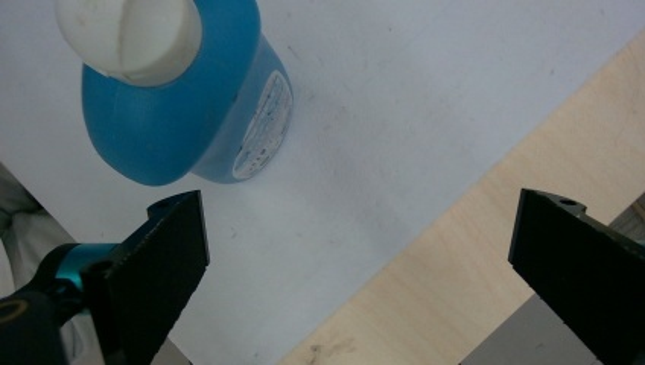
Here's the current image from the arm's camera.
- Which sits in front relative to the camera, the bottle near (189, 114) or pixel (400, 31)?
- the bottle near (189, 114)
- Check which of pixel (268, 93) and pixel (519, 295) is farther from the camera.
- pixel (519, 295)
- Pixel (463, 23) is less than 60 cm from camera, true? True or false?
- true
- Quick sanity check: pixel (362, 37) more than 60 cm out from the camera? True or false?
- false
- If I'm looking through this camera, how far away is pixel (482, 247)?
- ~29.5 cm
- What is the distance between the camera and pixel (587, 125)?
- ~29.5 cm
